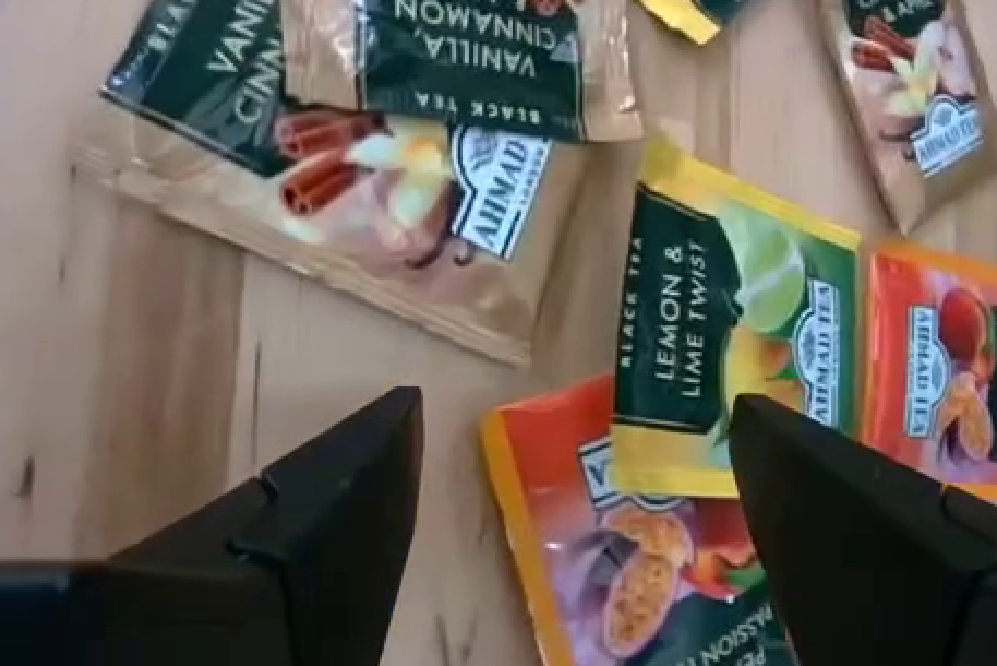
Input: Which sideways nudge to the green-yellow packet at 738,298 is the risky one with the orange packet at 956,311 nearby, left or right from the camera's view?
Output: right
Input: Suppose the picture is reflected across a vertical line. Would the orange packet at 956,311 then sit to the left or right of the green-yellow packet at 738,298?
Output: left
